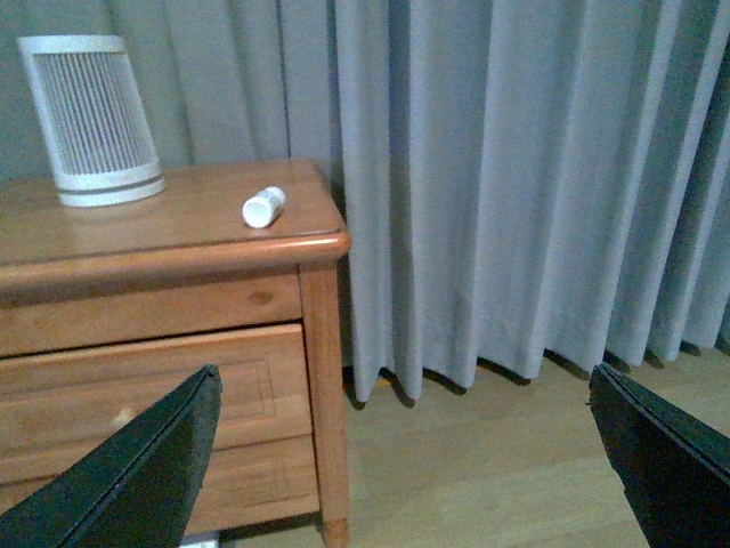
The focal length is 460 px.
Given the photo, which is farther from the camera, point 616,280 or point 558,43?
point 616,280

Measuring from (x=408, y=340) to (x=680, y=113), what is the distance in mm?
619

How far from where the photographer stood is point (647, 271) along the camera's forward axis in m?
0.898

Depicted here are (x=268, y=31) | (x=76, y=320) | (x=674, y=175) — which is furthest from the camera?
(x=674, y=175)

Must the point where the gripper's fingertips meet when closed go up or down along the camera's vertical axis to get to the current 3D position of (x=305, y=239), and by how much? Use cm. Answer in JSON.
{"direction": "up", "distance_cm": 6.1}

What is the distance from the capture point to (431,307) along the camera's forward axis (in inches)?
35.77

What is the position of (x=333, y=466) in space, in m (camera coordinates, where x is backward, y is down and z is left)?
(-0.576, 0.238, 0.040)

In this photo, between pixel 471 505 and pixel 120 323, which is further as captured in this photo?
pixel 471 505

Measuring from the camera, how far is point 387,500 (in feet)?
2.484

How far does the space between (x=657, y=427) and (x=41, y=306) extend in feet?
1.605

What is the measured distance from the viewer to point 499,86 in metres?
0.708

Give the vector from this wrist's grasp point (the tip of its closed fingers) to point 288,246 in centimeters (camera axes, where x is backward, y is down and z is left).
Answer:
(-33.1, -5.4, 8.1)

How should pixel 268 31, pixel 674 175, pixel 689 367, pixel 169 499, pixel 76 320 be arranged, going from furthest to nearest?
pixel 689 367, pixel 674 175, pixel 268 31, pixel 76 320, pixel 169 499

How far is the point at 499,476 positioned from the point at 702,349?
665mm

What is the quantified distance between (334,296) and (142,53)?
1.673ft

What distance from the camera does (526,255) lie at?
0.894 metres

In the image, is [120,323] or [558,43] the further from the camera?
[558,43]

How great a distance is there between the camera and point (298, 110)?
0.746 m

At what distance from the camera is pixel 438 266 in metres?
0.870

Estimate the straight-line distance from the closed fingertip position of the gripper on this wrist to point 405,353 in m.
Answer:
0.824

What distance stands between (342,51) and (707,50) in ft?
1.883

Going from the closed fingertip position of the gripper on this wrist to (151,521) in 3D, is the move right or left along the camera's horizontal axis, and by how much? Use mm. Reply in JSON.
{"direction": "left", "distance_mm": 43}

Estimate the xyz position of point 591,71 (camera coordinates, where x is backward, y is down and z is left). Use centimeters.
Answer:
(-72.5, -33.5, -36.4)

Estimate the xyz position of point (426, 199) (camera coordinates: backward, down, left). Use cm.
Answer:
(-76.6, -13.5, -10.2)

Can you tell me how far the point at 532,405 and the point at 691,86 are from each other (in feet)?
2.126

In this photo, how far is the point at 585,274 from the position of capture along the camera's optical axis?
0.929 metres

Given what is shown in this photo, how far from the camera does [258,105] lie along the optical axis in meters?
0.743
